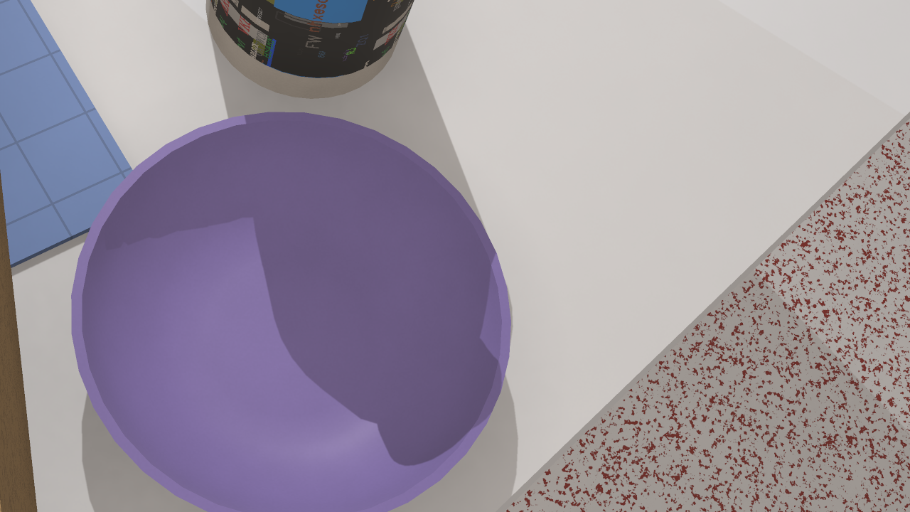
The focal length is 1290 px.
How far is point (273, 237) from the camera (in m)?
0.422
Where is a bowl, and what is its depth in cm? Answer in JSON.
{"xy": [291, 318], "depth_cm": 41.4}
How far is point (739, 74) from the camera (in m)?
0.495
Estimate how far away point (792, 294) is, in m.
1.436
